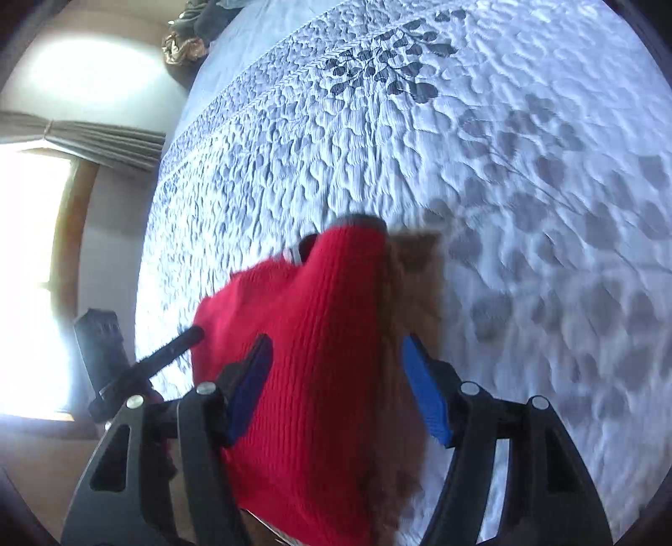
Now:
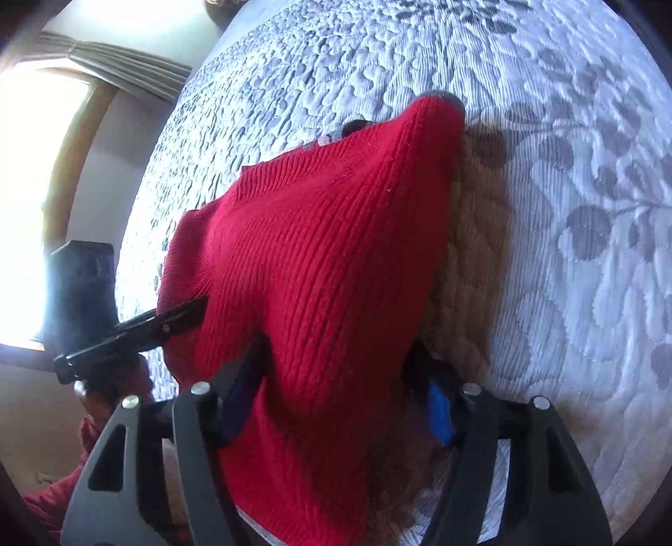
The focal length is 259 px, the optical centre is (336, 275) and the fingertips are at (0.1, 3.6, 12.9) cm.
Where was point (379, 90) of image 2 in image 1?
[323, 193]
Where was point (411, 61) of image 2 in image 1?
[346, 156]
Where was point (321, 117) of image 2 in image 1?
[283, 222]
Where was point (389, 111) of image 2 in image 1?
[333, 217]
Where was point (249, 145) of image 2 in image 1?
[232, 244]
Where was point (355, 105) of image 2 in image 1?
[307, 212]
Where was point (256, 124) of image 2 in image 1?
[233, 222]
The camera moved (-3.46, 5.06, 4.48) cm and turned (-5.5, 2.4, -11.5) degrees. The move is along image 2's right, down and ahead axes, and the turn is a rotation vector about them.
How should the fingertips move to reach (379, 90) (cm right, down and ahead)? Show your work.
Same point in image 1: (323, 193)
Lens distortion: too large to triangulate
Estimated depth ~ 15.5 cm
Right of the camera ~ 3.2 cm
Down from the camera ~ -13.9 cm
Offset = (right, down, depth) - fingertips = (3.2, -13.9, 15.5) - (0.1, 3.6, 12.9) = (3.1, -17.5, 2.6) cm
Between the fingers? no
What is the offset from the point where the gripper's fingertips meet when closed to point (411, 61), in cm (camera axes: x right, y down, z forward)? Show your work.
Same point in image 1: (346, 156)
Lens distortion: too large to triangulate
Estimated depth ~ 13.7 cm
Right of the camera ~ 5.6 cm
Down from the camera ~ -16.0 cm
Offset = (right, down, depth) - fingertips = (5.6, -16.0, 13.7) - (0.1, 3.6, 12.9) = (5.5, -19.6, 0.8) cm
Between the fingers? no
